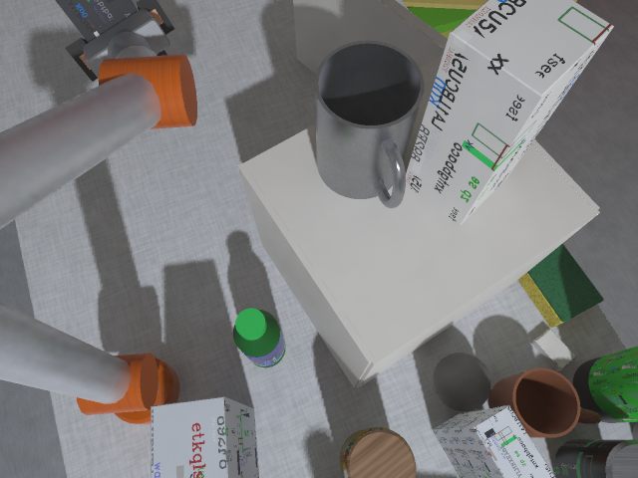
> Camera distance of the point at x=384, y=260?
444 mm.
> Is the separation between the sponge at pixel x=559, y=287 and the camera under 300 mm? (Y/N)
N.
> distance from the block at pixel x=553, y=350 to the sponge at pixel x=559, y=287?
78 mm.
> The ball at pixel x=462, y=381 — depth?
552 mm.
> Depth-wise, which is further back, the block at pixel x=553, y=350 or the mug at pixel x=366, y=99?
The block.
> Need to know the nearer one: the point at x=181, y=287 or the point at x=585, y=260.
The point at x=181, y=287.
